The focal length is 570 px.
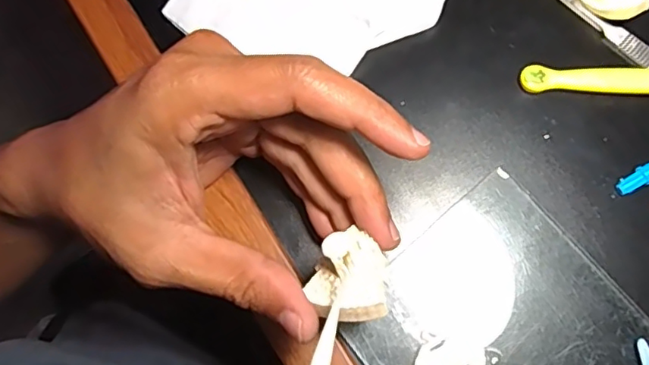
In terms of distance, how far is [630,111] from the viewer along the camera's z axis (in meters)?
0.25

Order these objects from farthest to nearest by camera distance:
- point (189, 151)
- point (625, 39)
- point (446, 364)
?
1. point (625, 39)
2. point (446, 364)
3. point (189, 151)

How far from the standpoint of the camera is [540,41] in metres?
0.27

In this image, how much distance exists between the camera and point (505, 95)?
10.26 inches

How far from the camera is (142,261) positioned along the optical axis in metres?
0.20

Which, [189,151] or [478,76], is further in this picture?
[478,76]

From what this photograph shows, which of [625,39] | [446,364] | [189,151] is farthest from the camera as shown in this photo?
[625,39]

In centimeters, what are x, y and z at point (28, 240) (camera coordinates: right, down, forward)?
(-13.2, 2.4, 27.6)

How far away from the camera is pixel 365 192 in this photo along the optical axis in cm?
20.6

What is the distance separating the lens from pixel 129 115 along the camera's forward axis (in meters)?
0.19

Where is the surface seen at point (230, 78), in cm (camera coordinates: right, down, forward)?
(-2.8, -3.3, 17.8)

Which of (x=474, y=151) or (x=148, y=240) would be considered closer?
(x=148, y=240)

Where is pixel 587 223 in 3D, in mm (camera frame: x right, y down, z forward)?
(117, 18, 244)

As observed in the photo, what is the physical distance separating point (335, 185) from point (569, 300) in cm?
11.3

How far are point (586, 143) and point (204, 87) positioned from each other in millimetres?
175

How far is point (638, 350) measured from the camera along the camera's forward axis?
225mm

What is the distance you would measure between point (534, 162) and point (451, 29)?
0.250ft

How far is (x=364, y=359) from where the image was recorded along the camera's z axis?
0.24 metres

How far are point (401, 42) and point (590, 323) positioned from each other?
0.495ft

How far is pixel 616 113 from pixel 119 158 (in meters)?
0.21

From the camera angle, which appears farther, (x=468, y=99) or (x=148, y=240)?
(x=468, y=99)

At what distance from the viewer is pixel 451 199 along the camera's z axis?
0.818 feet

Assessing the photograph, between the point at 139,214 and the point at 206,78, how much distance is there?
0.180ft
